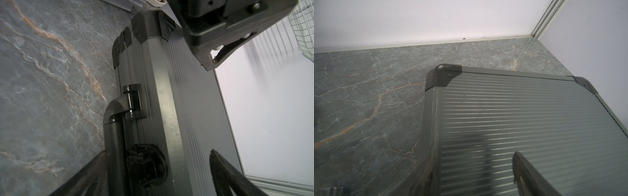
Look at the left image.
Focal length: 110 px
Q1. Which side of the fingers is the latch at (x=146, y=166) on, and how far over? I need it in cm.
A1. Left by 1.1 cm.

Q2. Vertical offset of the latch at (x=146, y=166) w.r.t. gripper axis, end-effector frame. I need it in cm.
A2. Down by 1.0 cm.

